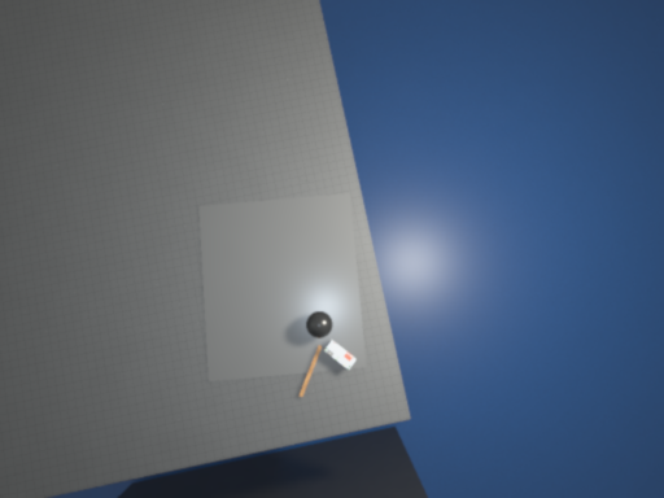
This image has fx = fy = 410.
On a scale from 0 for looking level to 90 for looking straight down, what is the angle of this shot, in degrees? 84 deg
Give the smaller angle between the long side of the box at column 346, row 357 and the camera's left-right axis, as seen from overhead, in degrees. 38 deg
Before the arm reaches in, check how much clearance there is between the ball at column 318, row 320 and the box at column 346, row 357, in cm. 1.7cm
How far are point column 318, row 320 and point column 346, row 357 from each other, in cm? 12.0cm
